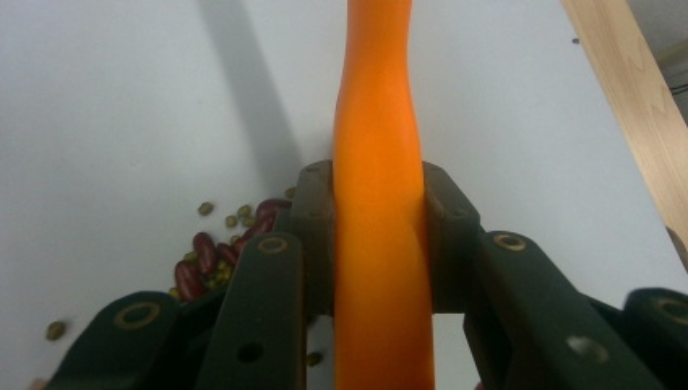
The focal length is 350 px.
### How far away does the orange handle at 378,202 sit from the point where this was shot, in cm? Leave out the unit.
7.2

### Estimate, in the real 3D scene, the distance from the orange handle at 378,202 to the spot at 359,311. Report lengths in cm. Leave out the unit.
2.3

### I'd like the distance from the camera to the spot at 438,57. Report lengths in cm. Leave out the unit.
18.3

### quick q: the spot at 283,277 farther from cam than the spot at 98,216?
no

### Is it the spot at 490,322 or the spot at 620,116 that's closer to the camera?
spot at 490,322

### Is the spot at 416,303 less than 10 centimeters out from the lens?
yes

